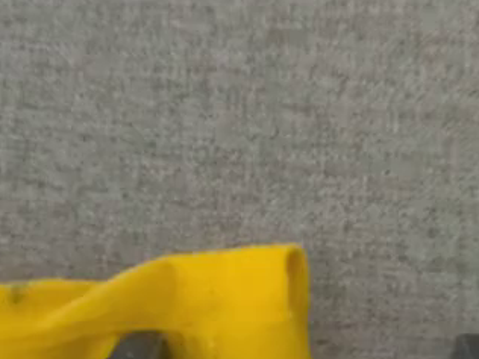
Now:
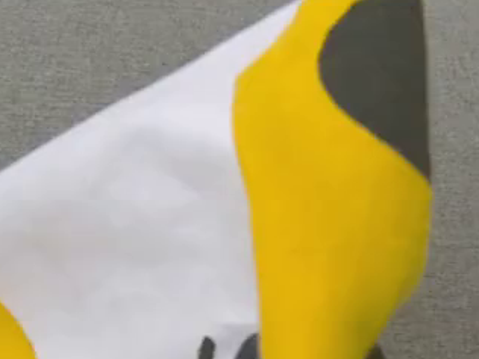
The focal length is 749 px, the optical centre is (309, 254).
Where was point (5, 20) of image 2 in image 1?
out of view
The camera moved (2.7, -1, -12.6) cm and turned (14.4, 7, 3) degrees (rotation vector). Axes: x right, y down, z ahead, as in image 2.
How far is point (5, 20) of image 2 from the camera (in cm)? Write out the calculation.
Match in image 1: out of view, so can't triangulate
Depth: about 30.4 cm
